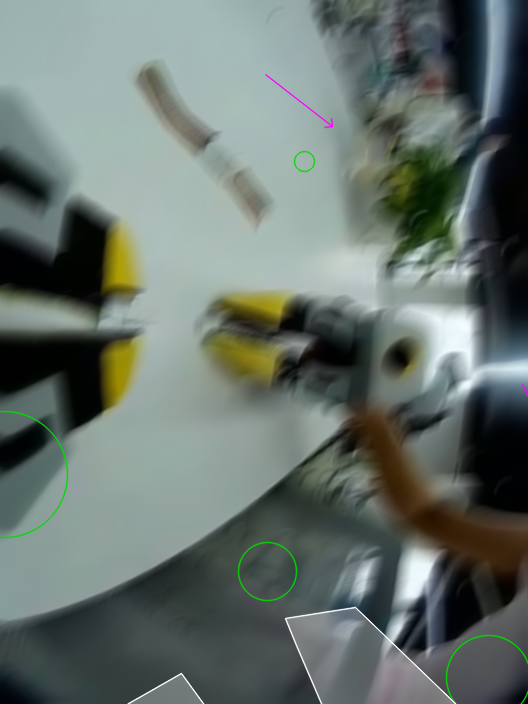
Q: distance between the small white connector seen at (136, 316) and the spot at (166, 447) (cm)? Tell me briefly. It comes to 7.9 centimeters.
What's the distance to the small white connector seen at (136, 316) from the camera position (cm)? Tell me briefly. 12.1 centimeters.
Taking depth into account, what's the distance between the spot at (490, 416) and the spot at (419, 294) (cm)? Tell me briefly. That's roughly 258.6 centimeters.
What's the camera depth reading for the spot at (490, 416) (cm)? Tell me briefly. Roughly 367.8 centimeters from the viewpoint.
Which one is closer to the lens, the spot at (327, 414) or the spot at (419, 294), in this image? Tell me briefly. Closer: the spot at (327, 414)
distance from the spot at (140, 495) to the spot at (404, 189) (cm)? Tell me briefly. Around 71.8 centimeters.
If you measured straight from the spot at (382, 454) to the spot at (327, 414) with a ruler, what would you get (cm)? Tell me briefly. The distance is about 18.2 centimeters.
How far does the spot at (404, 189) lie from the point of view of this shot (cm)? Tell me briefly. 54.4 centimeters or so.
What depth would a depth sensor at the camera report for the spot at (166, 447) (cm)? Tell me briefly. I'd estimate 15.7 centimeters.
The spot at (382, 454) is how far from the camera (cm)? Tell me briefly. About 32.8 centimeters.
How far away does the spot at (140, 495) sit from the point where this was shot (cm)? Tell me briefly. The depth is 13.7 centimeters.
